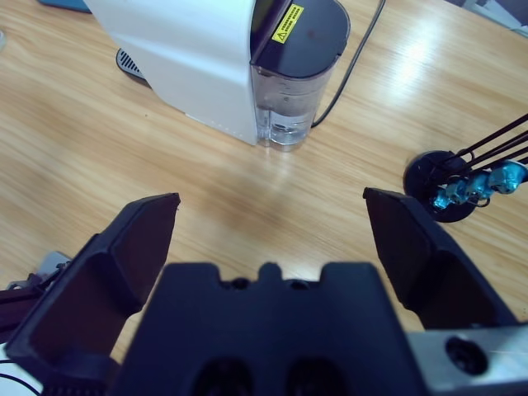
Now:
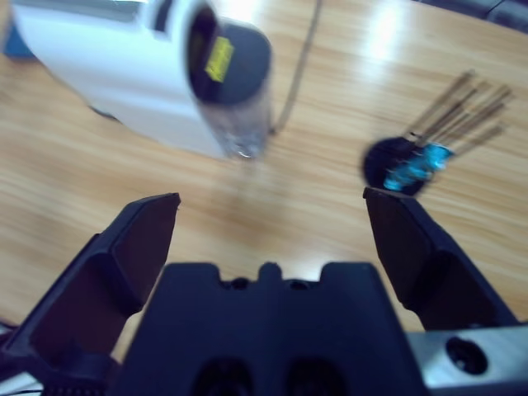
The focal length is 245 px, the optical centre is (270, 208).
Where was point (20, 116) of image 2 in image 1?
[36, 63]
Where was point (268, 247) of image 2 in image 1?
[289, 251]
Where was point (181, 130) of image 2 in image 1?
[218, 101]
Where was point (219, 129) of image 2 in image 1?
[264, 105]
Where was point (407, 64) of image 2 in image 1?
[466, 78]
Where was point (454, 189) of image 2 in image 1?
[503, 220]
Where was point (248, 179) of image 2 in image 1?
[278, 171]
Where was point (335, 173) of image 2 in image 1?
[375, 181]
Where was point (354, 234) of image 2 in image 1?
hidden
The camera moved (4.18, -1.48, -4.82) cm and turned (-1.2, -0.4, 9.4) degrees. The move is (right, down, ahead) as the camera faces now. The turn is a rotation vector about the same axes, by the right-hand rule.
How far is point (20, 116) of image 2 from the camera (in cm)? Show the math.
Match in image 1: (36, 63)
Lens distortion: too large to triangulate
Depth ~ 45.2 cm
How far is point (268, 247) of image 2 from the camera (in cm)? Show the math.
Match in image 1: (289, 251)
Lens distortion: small
With the camera's turn undone = (289, 251) rotated by (1.2, 0.4, -9.4) degrees = (297, 242)
Disparity in x = 297 - 268 = 29 px
Pixels from centre = 297 - 270 = 27 px
Depth = (focal length * move right - pixels from centre * move ahead) / disparity = (245 * 4.18 - 27 * (-4.82)) / 29 = (1024.1 - (-130.14)) / 29 = 1154.24 / 29 = 39.8 cm
